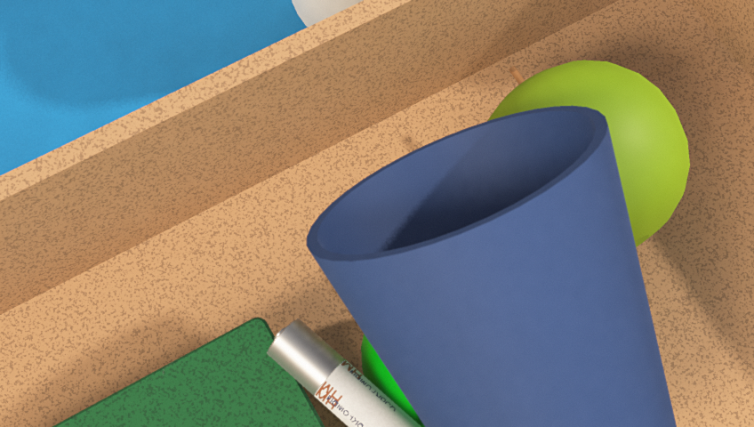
**Question:** In this picture, how far from the camera is the battery at (334, 380) in cm? No need to be exact.
**Answer:** ~32cm

**Question:** Depth estimate for pixel (557, 329), please. Answer in cm. No need to be exact.
**Answer:** ~24cm

**Question:** Please report the distance between the lens and pixel (129, 207). Answer in cm. No need to be exact.
**Answer:** ~36cm

